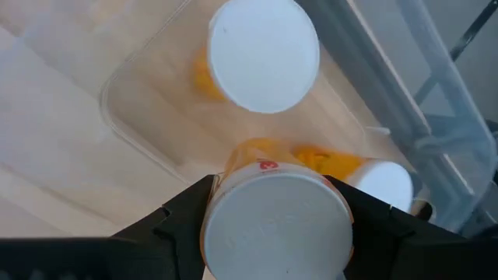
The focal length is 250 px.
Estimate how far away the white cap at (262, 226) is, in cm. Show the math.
Actual size ≈ 4.3 cm
Edges: (205, 226), (351, 226)
Apparent size = 351 - 205 = 146 px
Distance from the camera = focal length × actual size / apparent size = 250 × 4.3 / 146 = 7.4 cm
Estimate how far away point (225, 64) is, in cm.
10.3
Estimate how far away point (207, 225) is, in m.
0.071
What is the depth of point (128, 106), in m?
0.154
